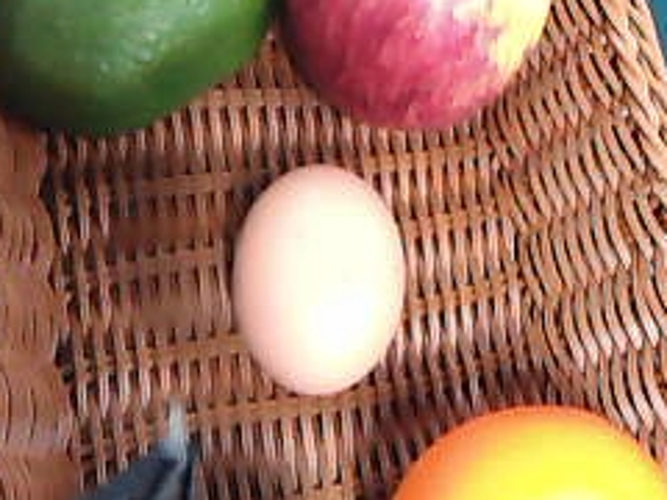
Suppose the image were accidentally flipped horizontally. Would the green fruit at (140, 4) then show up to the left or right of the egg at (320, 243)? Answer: right
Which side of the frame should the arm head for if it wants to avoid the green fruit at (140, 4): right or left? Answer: right
